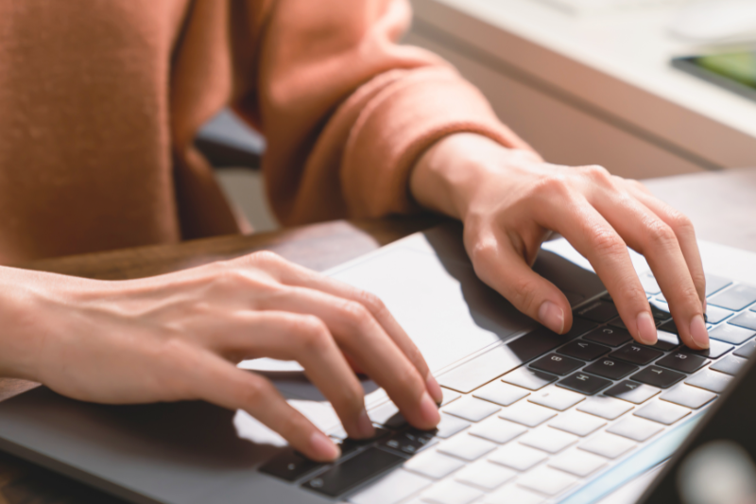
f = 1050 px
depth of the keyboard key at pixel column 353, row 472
43.9 centimeters
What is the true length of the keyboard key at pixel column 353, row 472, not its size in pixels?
4.1 centimeters
